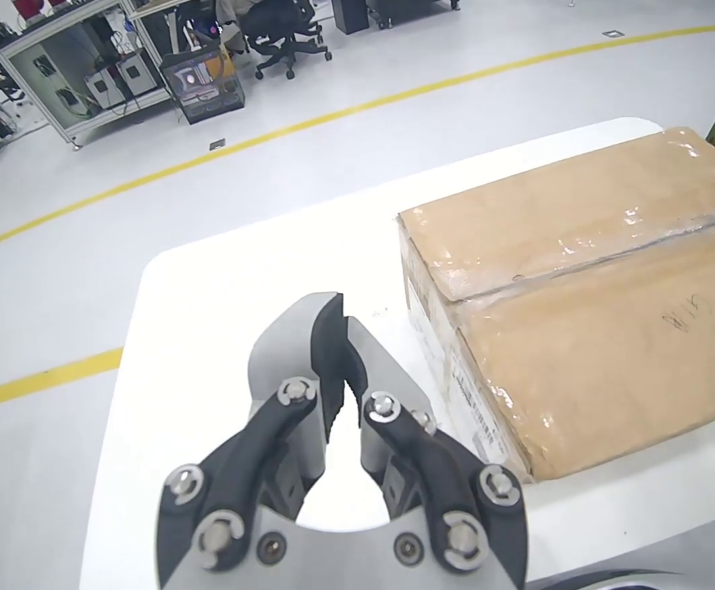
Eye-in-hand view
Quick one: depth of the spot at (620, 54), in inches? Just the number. 83.5
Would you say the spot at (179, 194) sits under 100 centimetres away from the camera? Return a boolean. false
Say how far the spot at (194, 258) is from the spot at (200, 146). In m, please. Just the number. 2.087
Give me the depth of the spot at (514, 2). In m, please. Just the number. 3.007
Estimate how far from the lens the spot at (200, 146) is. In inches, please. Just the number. 89.1
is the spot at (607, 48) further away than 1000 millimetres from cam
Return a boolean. true
